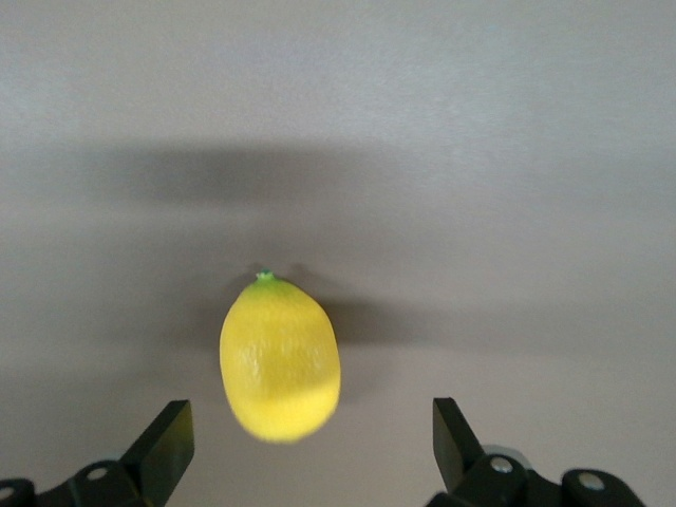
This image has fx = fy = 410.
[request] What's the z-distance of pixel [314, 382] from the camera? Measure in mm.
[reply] I'd say 196mm.
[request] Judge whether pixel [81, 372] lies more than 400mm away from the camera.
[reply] No.
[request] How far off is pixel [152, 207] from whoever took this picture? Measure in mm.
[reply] It's roughly 221mm from the lens.
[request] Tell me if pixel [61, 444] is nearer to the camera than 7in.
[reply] No.
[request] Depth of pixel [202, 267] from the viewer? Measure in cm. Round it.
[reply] Somewhere near 23cm.
